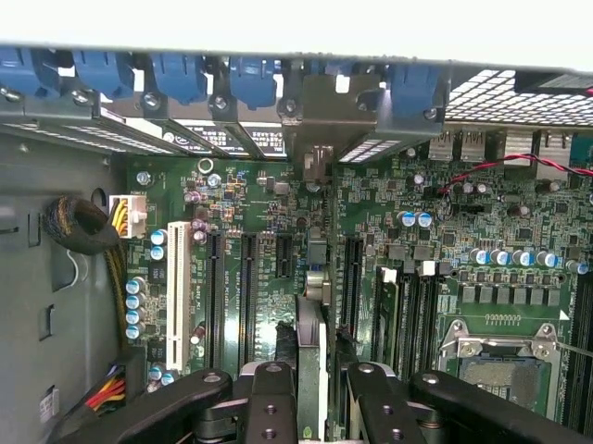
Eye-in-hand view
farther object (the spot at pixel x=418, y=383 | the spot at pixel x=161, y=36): The spot at pixel x=418, y=383.
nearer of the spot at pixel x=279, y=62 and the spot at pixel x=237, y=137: The spot at pixel x=279, y=62.
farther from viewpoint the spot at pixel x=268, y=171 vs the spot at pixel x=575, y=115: The spot at pixel x=268, y=171.
